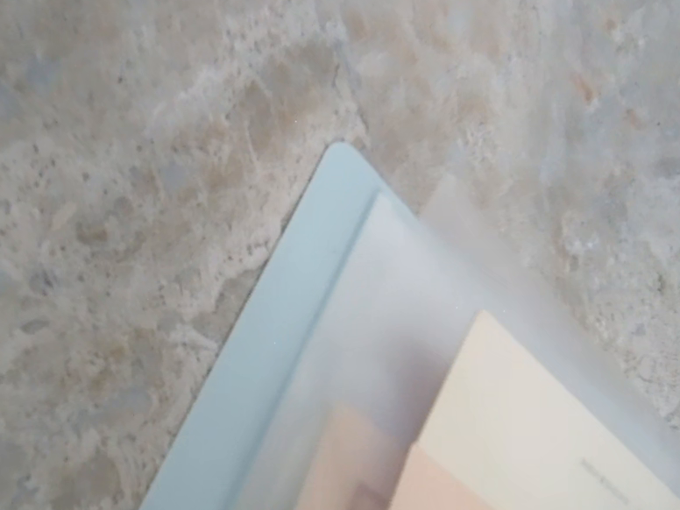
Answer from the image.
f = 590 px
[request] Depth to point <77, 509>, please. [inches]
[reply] Somewhere near 3 in.
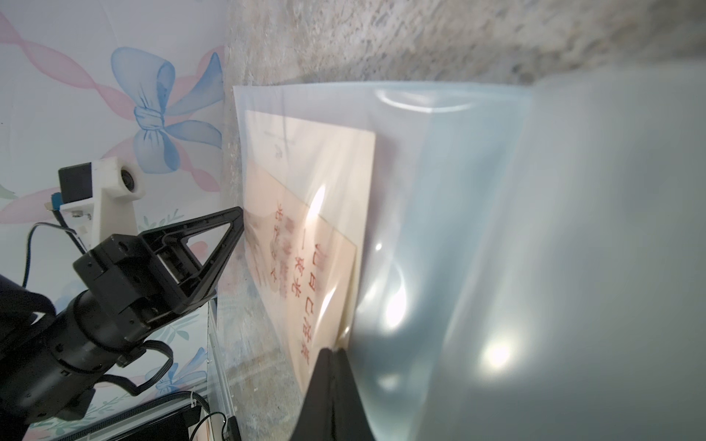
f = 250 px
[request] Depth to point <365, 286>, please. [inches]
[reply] Somewhere near 4 in.
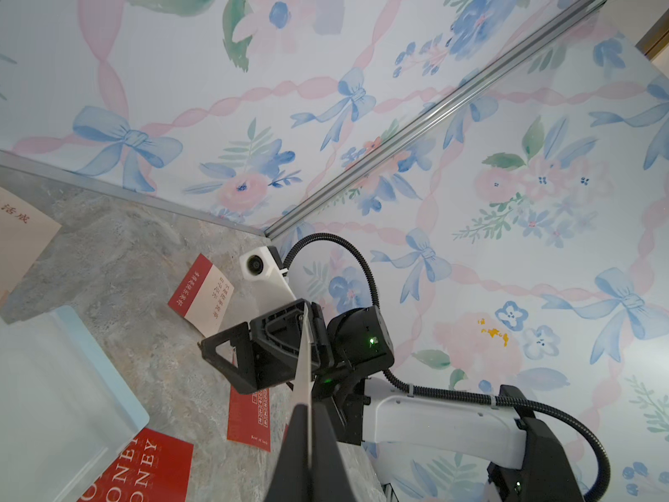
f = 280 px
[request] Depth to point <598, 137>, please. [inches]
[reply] Somewhere near 26 in.
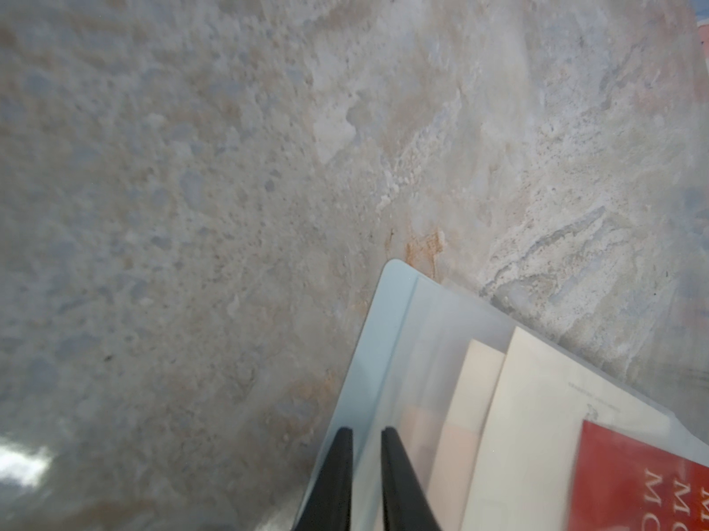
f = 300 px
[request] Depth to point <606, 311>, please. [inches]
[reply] Somewhere near 7 in.
